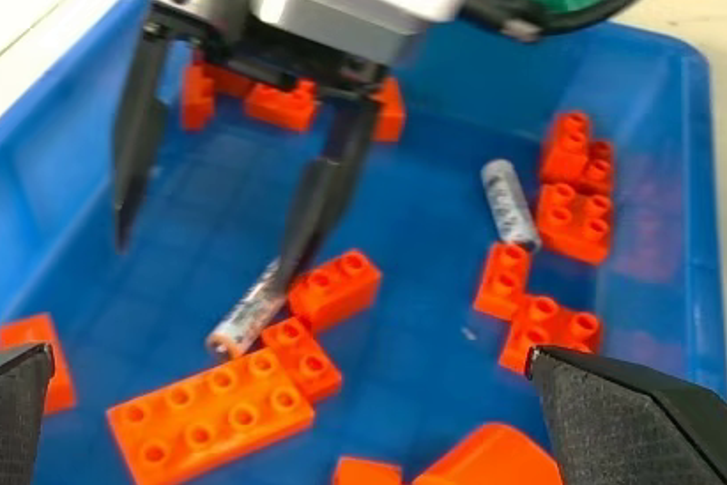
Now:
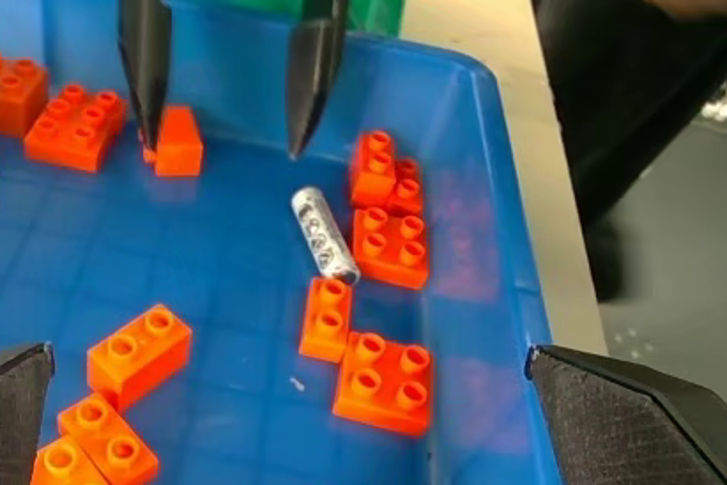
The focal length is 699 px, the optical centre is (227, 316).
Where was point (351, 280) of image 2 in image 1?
[531, 248]
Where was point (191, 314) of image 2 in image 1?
[383, 261]
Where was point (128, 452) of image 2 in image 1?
[317, 366]
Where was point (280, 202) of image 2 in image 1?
[470, 172]
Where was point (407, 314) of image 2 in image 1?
[583, 284]
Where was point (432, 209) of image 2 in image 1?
[622, 191]
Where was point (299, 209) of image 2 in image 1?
[488, 180]
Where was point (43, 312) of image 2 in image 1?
[254, 246]
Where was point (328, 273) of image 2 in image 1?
[509, 239]
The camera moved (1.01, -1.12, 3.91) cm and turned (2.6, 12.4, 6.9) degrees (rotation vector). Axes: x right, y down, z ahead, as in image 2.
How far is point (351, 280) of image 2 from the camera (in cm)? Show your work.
In image 1: (531, 248)
Lens distortion: small
Without the rotation = (531, 248) rotated by (-2.6, -12.4, -6.9) degrees = (356, 258)
Shift in y = 258 - 280 = -22 px
Pixels from centre = 258 - 316 = -58 px
Depth = (focal length · move down - pixels from centre · move ahead) / shift = (699 · (-1.12) - (-58) · 3.91) / (-22) = (-782.88 - (-226.78)) / (-22) = -556.1 / (-22) = 25.3 cm
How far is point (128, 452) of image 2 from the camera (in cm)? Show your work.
In image 1: (317, 366)
Lens distortion: small
Without the rotation = (317, 366) rotated by (-2.6, -12.4, -6.9) degrees = (173, 396)
Shift in y = 396 - 452 = -56 px
Pixels from centre = 396 - 316 = 80 px
Depth = (focal length · move down - pixels from centre · move ahead) / shift = (699 · (-1.12) - 80 · 3.91) / (-56) = (-782.88 - 312.8) / (-56) = -1095.68 / (-56) = 19.6 cm
